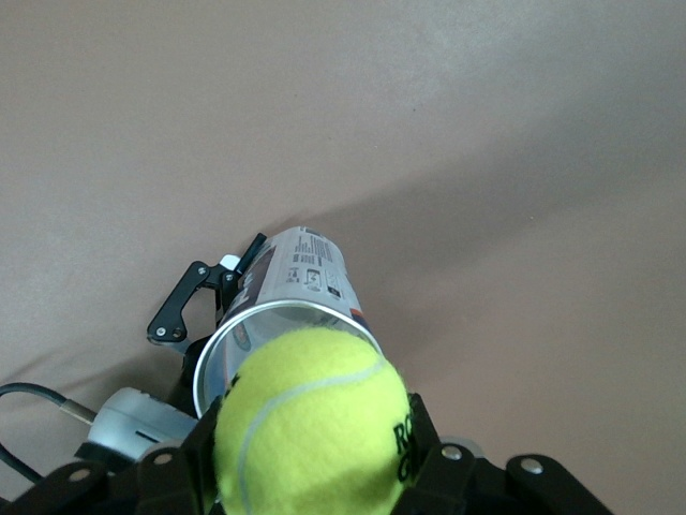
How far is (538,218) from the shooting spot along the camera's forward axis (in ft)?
1.209

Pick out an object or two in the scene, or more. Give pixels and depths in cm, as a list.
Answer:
- can (295,295): 16.7 cm
- yellow tennis ball (311,423): 11.2 cm

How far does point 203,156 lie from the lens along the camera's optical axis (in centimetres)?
33.5

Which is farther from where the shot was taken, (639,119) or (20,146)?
(639,119)

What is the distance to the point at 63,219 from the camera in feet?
1.102

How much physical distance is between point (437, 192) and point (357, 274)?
0.099 m

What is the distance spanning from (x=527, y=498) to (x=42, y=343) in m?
0.402

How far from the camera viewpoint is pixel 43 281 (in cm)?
34.5

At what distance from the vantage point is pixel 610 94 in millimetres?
348

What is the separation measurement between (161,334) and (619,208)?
392 millimetres

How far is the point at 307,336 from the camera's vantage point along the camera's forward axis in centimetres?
13.7

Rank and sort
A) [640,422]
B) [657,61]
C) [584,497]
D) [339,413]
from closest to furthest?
[584,497] → [339,413] → [657,61] → [640,422]

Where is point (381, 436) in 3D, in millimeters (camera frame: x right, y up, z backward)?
(10, -50, -116)

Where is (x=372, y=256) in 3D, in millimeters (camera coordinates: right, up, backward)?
(24, 2, -365)

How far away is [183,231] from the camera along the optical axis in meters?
0.347

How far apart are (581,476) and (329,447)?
450 mm

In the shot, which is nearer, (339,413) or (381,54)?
(339,413)

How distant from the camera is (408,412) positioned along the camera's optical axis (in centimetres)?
13.2
